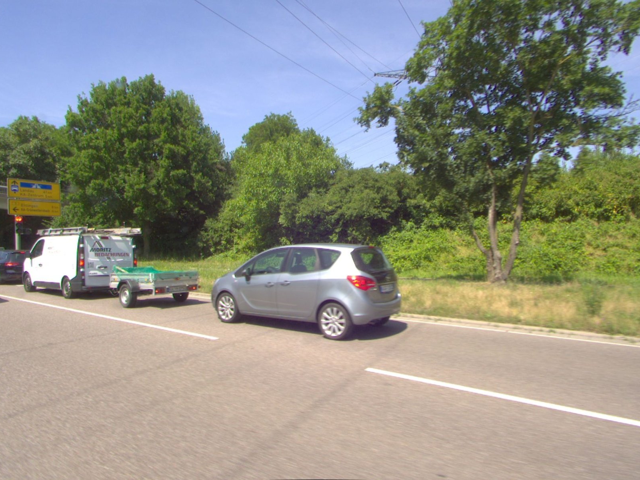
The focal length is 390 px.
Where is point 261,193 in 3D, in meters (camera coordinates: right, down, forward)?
(-3.36, -2.55, 22.70)

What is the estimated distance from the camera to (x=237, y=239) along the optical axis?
29189mm

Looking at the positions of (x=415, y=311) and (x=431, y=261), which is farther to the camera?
(x=431, y=261)

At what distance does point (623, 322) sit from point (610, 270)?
876 cm

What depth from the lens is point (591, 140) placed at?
9107mm

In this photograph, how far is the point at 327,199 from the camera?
2056 cm

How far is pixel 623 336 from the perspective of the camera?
22.1 feet

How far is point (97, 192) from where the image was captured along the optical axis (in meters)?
28.8

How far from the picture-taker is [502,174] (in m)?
9.96

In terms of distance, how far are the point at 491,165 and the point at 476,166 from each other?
0.80 metres

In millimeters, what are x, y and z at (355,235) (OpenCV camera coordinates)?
(1919, -248, 21044)

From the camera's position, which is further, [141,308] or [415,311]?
[141,308]

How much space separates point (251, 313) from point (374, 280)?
262 cm

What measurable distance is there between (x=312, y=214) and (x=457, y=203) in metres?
11.1

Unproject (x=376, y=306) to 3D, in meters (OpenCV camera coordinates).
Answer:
(0.93, 1.06, 6.50)

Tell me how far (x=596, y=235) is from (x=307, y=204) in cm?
1343

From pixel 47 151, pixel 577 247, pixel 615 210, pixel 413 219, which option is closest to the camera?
pixel 577 247

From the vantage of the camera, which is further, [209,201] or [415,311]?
[209,201]

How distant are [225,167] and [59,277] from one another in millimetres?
27283

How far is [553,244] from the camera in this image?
16.9 metres

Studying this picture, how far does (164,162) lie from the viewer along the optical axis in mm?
27802

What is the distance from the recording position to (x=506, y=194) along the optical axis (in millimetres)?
10681

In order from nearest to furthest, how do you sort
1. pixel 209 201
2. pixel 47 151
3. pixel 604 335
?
pixel 604 335, pixel 209 201, pixel 47 151
